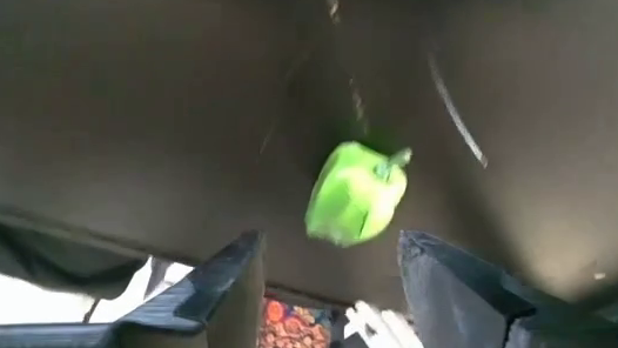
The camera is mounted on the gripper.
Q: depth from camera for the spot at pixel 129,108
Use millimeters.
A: 128 mm
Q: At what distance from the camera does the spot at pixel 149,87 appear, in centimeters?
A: 12 cm
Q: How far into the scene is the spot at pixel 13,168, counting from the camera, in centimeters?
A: 16 cm
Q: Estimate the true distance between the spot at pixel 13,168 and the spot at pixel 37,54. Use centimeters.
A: 7 cm
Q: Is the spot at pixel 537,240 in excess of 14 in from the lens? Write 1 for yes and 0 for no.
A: 0
